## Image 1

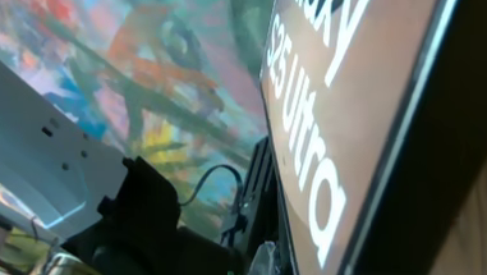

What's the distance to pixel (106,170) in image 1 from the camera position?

approximately 12.6 inches

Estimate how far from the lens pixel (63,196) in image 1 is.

approximately 11.7 inches

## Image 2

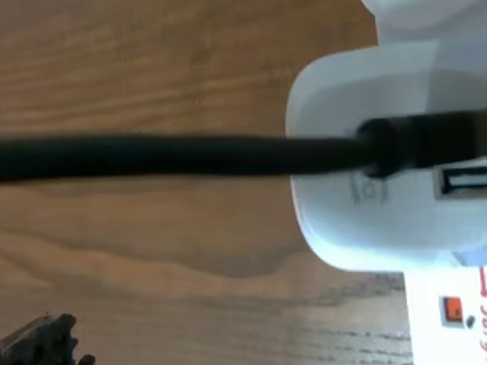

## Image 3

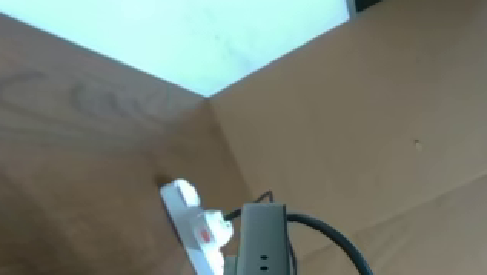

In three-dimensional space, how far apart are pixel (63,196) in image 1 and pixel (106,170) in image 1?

approximately 1.4 inches

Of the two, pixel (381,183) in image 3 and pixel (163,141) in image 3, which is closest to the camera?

pixel (163,141) in image 3

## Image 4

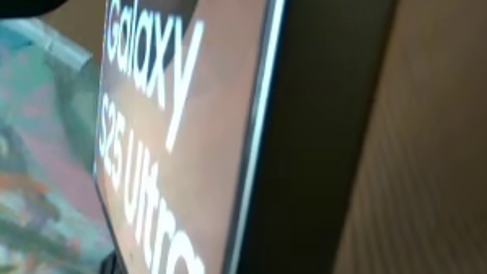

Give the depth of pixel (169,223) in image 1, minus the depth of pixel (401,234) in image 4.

2.6 inches

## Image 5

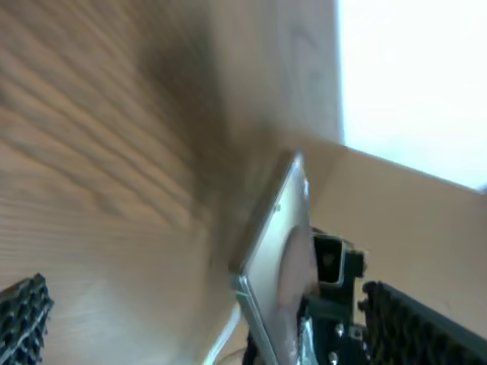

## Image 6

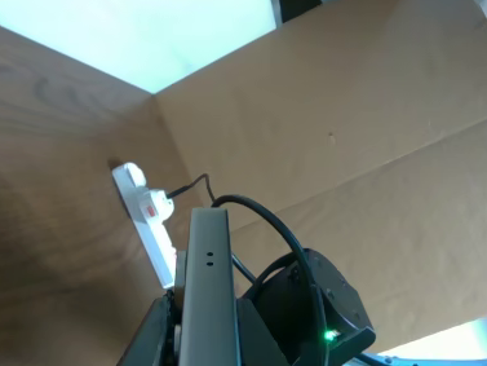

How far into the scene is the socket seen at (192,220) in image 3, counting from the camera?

approximately 25.9 inches

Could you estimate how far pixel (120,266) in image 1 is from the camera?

approximately 12.9 inches

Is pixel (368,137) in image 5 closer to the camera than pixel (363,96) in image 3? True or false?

true

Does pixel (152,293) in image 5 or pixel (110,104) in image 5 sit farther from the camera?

pixel (152,293) in image 5

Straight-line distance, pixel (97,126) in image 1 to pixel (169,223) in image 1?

approximately 39.2 inches

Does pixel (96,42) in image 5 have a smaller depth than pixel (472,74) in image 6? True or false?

true

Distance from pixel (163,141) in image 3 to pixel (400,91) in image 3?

approximately 19.8 inches

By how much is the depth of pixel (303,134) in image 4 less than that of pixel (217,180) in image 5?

11.8 inches

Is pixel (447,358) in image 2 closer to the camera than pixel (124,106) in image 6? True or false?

true

